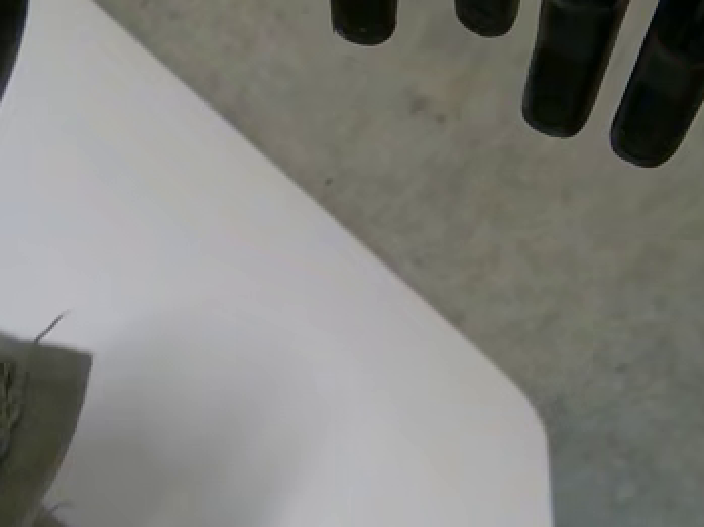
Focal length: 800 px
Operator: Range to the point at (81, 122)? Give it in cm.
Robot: It's roughly 49.0 cm from the lens.
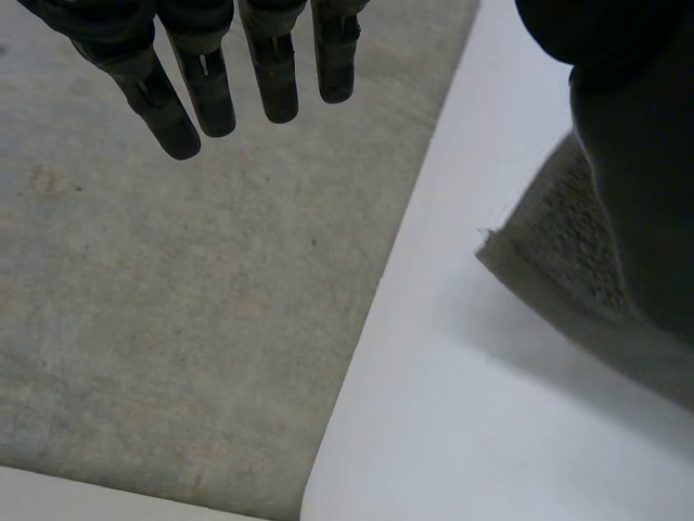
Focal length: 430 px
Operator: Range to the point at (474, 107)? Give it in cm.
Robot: It's roughly 47.4 cm from the lens.
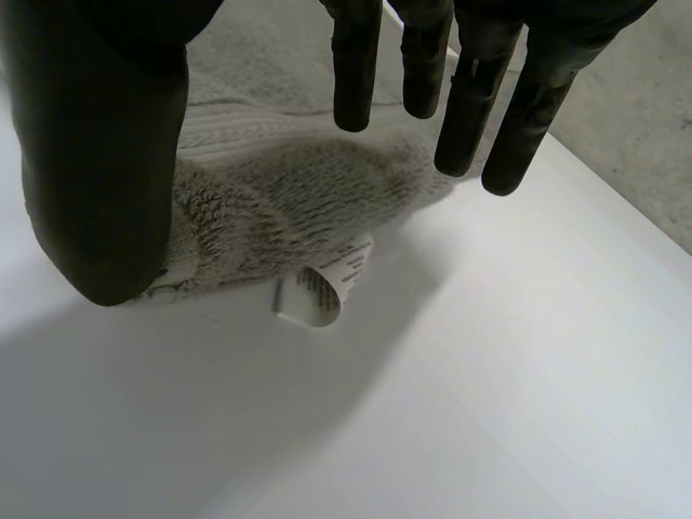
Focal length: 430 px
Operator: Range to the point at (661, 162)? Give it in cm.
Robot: It's roughly 53.2 cm from the lens.
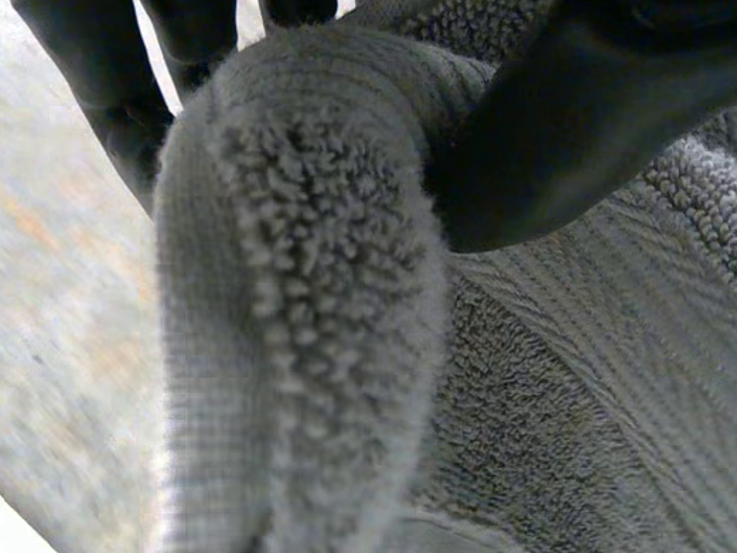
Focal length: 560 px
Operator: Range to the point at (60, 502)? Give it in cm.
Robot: It's roughly 61.2 cm from the lens.
